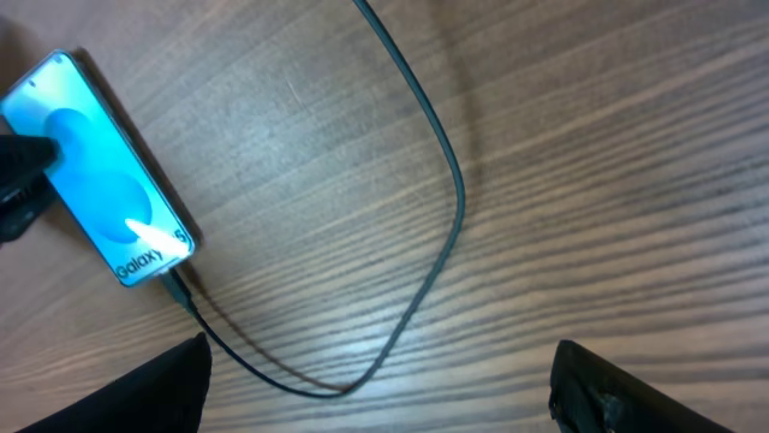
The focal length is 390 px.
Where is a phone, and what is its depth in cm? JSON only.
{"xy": [54, 106], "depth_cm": 24.6}
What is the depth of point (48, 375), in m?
0.399
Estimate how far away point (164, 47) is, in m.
0.217
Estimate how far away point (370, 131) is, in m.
0.193
